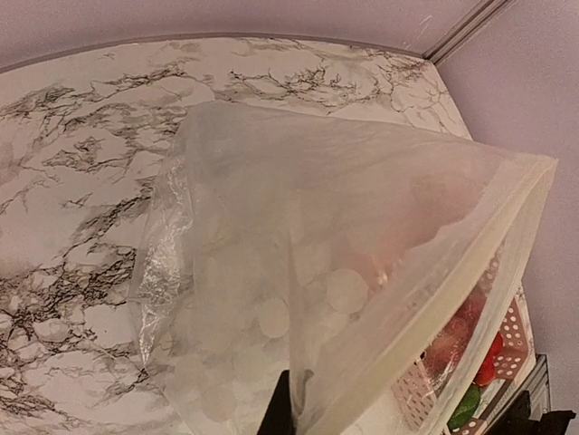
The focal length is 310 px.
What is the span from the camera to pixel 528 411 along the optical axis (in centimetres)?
40.8

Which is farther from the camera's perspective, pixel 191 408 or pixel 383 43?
pixel 383 43

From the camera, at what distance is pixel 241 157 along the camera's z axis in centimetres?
31.7

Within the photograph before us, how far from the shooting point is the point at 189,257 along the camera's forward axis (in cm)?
29.2

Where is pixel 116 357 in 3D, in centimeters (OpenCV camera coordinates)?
(-16.6, 12.4, 23.2)

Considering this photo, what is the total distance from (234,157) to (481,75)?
1.805 ft

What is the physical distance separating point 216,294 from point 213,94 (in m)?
0.235

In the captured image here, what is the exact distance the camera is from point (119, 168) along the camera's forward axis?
27.9 cm

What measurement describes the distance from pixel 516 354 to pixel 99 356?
52.6 cm

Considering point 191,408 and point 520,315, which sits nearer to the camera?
point 191,408

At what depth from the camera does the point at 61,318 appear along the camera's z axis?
0.220 m

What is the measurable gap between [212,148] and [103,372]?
25.8 centimetres

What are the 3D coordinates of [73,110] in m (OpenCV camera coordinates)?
(-0.254, -0.130, 0.271)

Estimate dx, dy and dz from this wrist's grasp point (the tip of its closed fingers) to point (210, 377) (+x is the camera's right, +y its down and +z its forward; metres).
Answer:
(-0.083, 0.096, 0.171)

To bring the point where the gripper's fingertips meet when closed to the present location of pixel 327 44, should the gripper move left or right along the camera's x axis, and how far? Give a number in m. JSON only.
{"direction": "right", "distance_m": 0.054}

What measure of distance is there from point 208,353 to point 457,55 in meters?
0.722

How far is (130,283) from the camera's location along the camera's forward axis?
0.256m

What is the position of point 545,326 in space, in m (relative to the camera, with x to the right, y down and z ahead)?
(0.527, 0.216, 0.467)

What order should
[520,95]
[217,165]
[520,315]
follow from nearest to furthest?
1. [217,165]
2. [520,315]
3. [520,95]

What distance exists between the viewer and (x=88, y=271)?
24.3cm

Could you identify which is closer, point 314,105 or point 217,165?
point 217,165

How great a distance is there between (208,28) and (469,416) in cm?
62.4

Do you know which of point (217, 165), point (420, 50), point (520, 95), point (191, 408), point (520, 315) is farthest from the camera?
point (420, 50)

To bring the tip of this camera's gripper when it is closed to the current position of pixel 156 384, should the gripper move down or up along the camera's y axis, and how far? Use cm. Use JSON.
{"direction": "down", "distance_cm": 9.7}

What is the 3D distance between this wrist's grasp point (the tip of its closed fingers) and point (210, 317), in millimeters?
209

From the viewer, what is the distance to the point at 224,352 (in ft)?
0.897

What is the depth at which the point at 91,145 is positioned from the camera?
0.272 m
